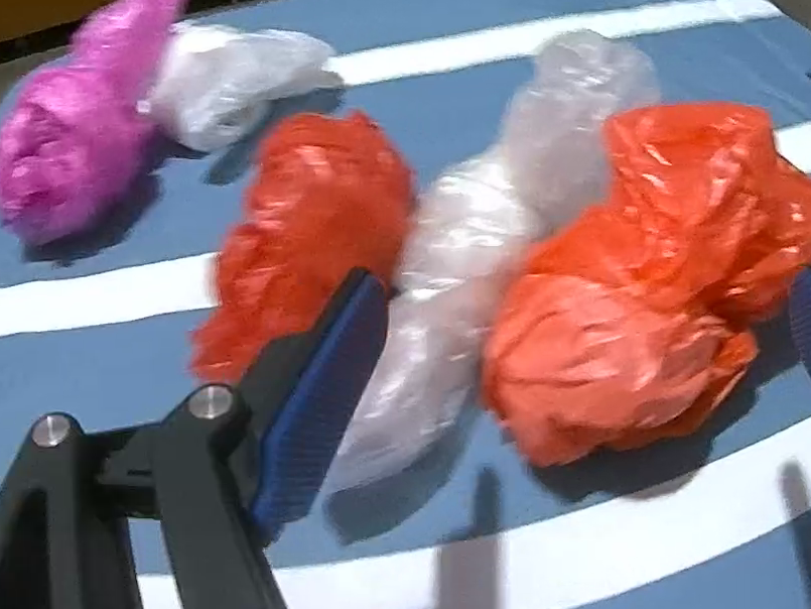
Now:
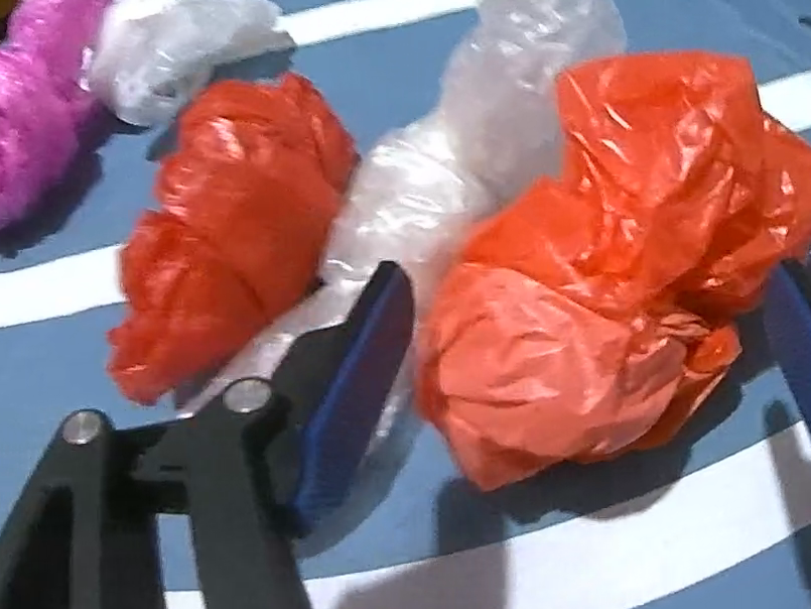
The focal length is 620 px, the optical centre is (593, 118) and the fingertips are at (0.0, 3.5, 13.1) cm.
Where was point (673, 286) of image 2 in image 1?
[706, 291]
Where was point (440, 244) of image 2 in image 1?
[502, 260]
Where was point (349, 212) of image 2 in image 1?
[420, 232]
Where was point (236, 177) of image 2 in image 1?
[325, 197]
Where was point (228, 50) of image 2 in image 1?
[286, 87]
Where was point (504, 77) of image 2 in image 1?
[558, 120]
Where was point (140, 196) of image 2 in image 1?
[208, 214]
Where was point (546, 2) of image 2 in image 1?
[594, 57]
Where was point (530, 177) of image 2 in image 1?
[579, 207]
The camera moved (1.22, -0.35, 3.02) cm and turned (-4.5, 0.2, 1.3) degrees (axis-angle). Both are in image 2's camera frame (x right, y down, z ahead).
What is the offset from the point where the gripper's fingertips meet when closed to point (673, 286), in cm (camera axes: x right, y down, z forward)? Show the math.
In image 1: (706, 291)
Lens distortion: small
With the camera's turn undone = (706, 291) rotated by (4.5, -0.2, -1.3) degrees = (705, 237)
Shift in y = 237 − 286 = -49 px
Pixels from centre = 237 − 118 = 119 px
Depth = (focal length × move down − pixels from centre × move ahead) ÷ shift = (620 × (-0.35) − 119 × 3.02) ÷ (-49) = (-217 − 359.38) ÷ (-49) = -576.38 ÷ (-49) = 11.8 cm
Right of the camera = (x − centre x) × depth ÷ focal length = (673 − 593) × 11.8 ÷ 620 = 1.5 cm
Down from the camera = (y − centre y) × depth ÷ focal length = (286 − 118) × 11.8 ÷ 620 = 3.2 cm
From the fingertips = (right, down, depth) − fingertips = (1.5, 3.2, 11.8) − (0.0, 3.5, 13.1) = (1.5, -0.3, -1.3) cm
If I closed now, would that point be between the fingertips? yes
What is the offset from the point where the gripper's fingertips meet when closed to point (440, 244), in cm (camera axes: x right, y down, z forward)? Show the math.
In image 1: (502, 260)
Lens distortion: small
With the camera's turn undone = (502, 260) rotated by (4.5, -0.2, -1.3) degrees = (504, 212)
Shift in x = 504 − 440 = 64 px
Pixels from centre = 504 − 593 = -89 px
Depth = (focal length × move right − pixels from centre × move ahead) ÷ shift = (620 × 1.22 − (-89) × 3.02) ÷ 64 = (756.4 − (-268.78)) ÷ 64 = 1025.18 ÷ 64 = 16.0 cm
Right of the camera ≈ -4.1 cm
Down from the camera ≈ 3.4 cm
From the fingertips = (right, down, depth) − fingertips = (-4.1, 3.4, 16.0) − (0.0, 3.5, 13.1) = (-4.1, -0.1, 2.9) cm
If I closed now, would that point be between the fingertips? no
